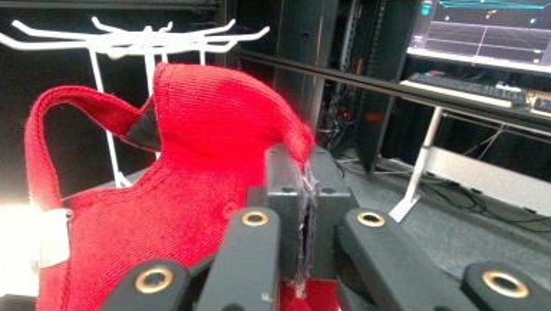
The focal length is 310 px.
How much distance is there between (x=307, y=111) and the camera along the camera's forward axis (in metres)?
1.79

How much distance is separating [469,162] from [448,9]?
0.74m

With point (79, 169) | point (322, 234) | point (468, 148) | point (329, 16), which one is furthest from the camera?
point (468, 148)

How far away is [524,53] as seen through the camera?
51.58 inches

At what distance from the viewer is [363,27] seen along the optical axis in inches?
79.81

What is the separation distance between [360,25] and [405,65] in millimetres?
619

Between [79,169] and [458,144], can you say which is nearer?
[79,169]

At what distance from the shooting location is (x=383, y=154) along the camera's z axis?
230.8 centimetres

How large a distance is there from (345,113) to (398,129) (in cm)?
37.8

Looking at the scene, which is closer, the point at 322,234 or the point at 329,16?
the point at 322,234

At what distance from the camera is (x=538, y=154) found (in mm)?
1725

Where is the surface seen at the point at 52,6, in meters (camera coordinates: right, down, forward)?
(-0.697, -0.466, 0.939)

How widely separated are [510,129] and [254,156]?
1994 mm

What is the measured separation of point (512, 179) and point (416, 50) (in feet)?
2.48

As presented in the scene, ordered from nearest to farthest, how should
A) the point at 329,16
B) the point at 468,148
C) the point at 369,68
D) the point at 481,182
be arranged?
the point at 329,16 → the point at 481,182 → the point at 468,148 → the point at 369,68

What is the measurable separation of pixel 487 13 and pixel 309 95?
0.86 metres

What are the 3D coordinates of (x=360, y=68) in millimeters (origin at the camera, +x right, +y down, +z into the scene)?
(575, -592, 2131)

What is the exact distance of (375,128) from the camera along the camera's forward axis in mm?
1835

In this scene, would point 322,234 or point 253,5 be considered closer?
point 322,234

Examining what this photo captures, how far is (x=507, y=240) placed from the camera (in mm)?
1657

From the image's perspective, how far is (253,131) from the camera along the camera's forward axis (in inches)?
5.55

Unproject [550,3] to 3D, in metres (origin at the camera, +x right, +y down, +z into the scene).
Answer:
(1.045, -0.580, 1.229)

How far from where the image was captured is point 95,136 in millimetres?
1312
